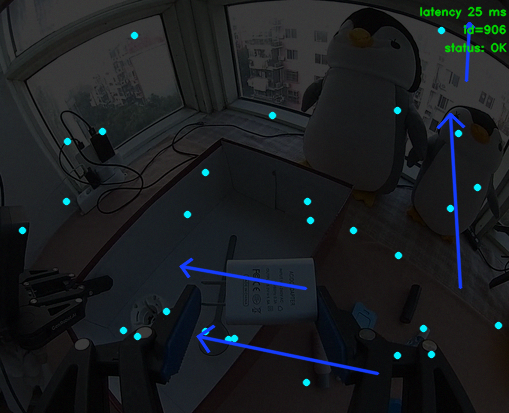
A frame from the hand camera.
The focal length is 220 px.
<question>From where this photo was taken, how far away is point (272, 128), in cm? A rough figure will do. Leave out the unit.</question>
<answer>51</answer>
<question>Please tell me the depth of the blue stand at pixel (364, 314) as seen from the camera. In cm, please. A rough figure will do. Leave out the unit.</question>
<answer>22</answer>
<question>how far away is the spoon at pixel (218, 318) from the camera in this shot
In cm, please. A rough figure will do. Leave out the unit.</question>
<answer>24</answer>
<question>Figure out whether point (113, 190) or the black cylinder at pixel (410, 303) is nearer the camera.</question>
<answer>black cylinder at pixel (410, 303)</answer>
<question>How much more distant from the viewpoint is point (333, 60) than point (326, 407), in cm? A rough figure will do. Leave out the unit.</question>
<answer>10</answer>
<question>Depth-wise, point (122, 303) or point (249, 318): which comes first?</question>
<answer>point (249, 318)</answer>
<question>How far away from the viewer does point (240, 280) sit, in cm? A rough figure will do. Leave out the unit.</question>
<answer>10</answer>
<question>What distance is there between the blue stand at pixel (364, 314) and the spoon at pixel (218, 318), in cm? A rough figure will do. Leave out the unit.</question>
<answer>18</answer>
